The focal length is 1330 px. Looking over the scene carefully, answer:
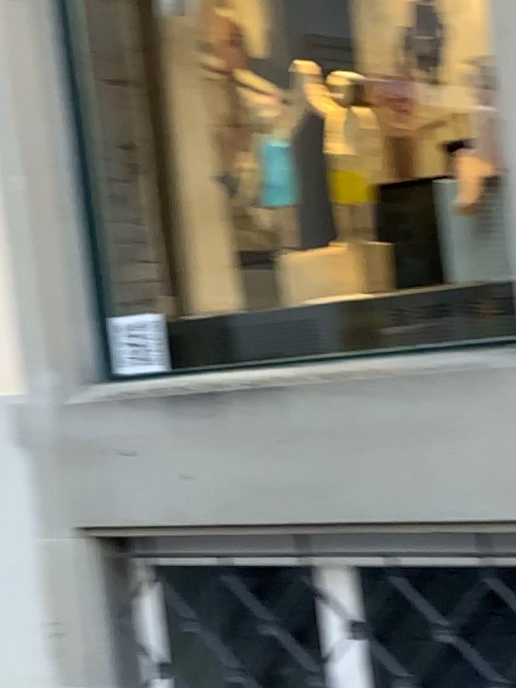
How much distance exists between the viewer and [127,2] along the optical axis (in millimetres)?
4538

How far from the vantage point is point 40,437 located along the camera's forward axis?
4087mm

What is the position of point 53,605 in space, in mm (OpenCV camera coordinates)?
(-627, 799, 4124)

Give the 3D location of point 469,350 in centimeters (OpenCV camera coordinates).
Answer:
(63, 2, 395)

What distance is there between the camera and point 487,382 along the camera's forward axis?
3.23 meters

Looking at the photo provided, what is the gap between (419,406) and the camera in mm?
3345

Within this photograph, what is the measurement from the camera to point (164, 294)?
4.55 metres

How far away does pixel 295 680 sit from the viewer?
3877mm

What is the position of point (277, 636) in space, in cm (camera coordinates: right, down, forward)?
(6, 89, 408)

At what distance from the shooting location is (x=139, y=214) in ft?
14.9

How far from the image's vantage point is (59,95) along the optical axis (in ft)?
13.1

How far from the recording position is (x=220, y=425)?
12.2 ft
